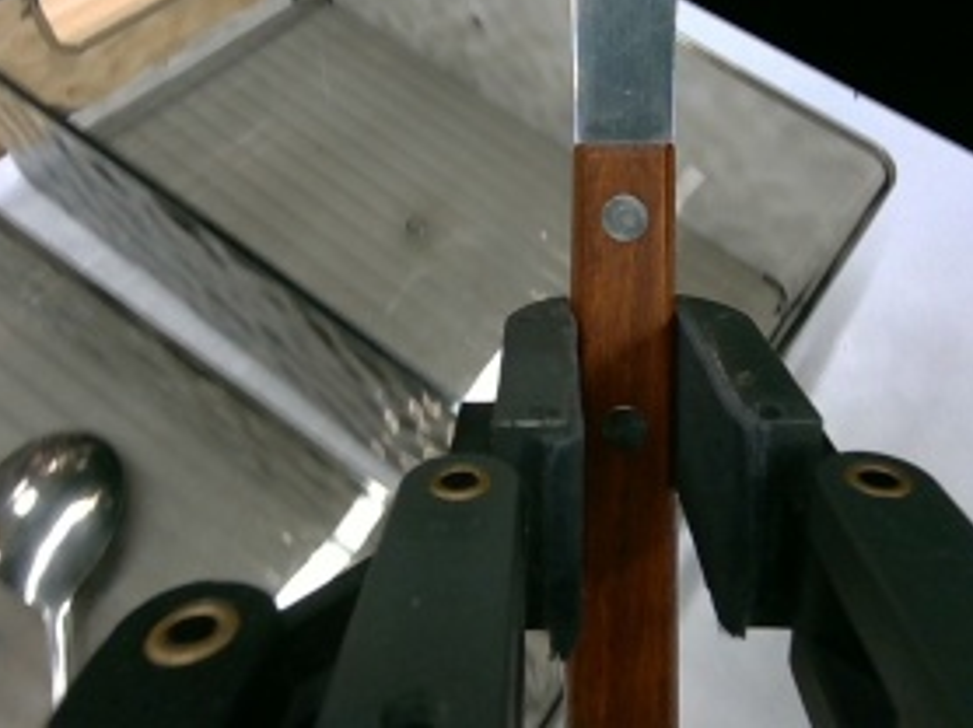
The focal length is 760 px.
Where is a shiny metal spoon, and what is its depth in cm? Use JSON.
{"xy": [50, 495], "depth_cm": 21.4}
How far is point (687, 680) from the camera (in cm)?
22.1
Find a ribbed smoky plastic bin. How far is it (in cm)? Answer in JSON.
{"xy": [264, 64], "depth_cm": 32.1}
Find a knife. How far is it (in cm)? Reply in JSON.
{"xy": [617, 323], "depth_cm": 8.9}
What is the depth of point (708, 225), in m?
0.301
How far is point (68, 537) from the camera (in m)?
0.211
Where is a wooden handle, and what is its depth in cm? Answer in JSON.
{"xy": [624, 663], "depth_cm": 9.0}
